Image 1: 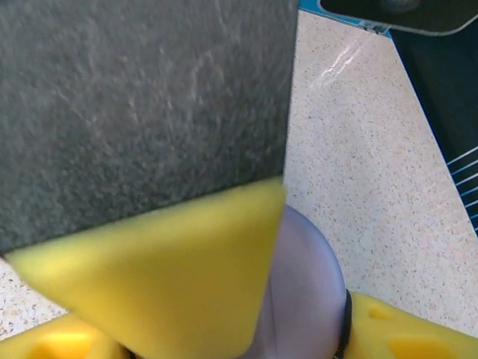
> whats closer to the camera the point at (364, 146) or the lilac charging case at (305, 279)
the lilac charging case at (305, 279)
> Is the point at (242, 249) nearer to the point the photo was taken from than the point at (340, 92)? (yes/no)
yes
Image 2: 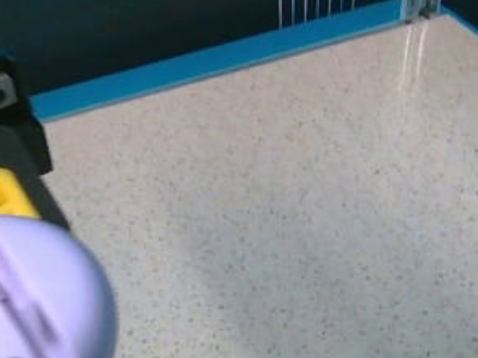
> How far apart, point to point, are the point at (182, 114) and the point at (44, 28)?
197 mm
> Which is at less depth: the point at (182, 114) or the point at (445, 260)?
the point at (445, 260)
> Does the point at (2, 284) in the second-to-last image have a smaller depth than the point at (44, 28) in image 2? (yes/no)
yes
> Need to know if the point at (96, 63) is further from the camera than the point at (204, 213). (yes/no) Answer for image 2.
yes
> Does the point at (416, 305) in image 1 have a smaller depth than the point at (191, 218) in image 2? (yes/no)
yes
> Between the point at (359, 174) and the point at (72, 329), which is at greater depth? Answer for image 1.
the point at (359, 174)
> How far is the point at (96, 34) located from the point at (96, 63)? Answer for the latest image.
42 mm
